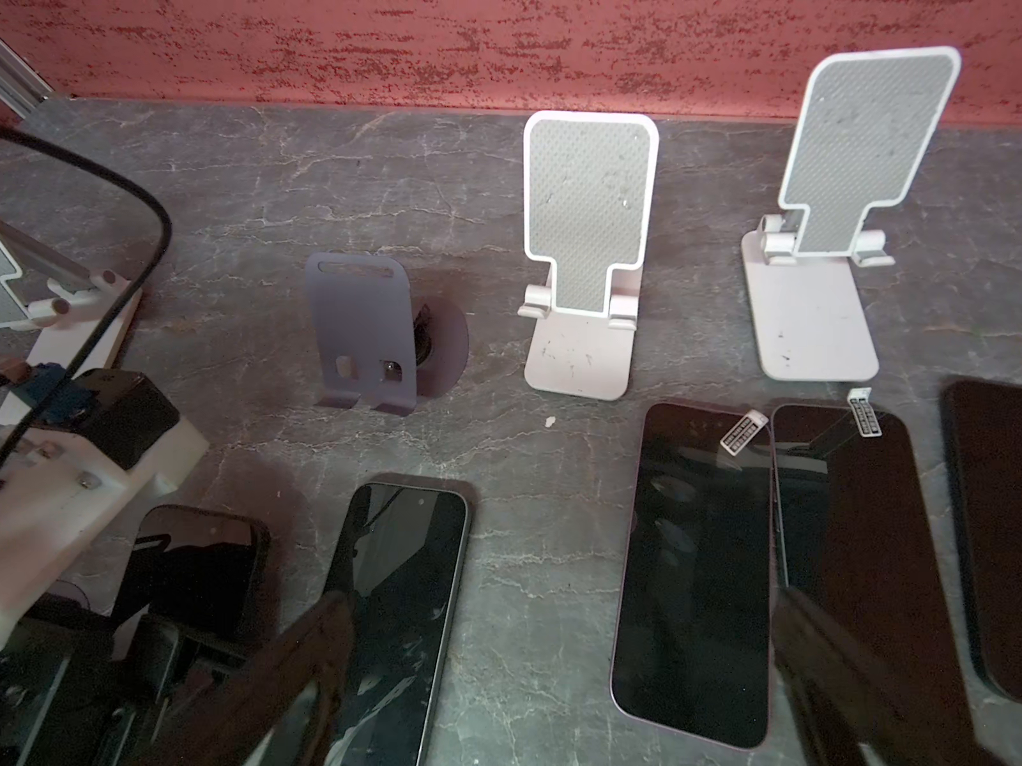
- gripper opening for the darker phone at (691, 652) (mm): 71
